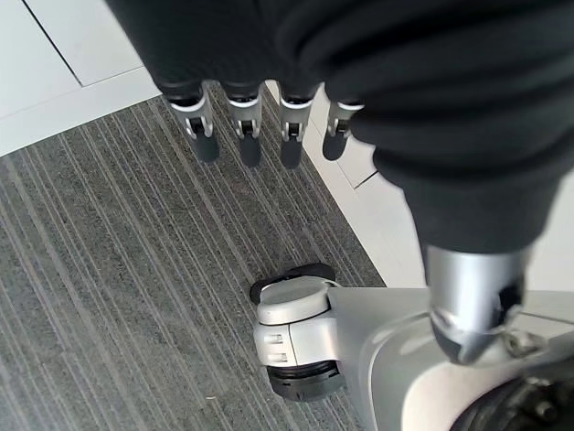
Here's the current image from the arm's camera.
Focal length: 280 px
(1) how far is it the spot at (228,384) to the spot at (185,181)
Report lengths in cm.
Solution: 42.9 centimetres
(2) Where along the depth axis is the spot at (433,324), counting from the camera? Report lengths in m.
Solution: 0.091 metres
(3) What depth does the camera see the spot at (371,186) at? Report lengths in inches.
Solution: 20.8 inches
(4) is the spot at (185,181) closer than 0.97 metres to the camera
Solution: yes
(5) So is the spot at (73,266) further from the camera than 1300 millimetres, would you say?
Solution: no
